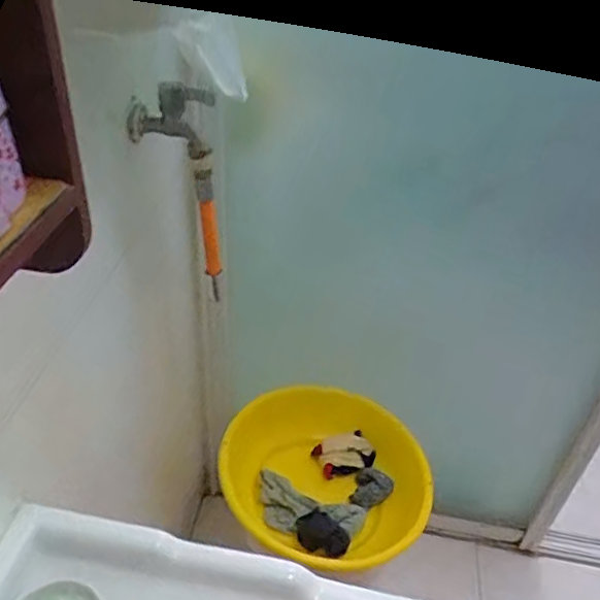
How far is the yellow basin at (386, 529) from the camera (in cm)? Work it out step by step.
Endpoints: (218, 478), (432, 478)
Physical size ≈ 37.4 cm
Apparent size = 432 - 218 = 214 px
Focal length ≈ 590 px
Depth = focal length * physical size / apparent size = 590 * 37.4 / 214 = 103.1 cm
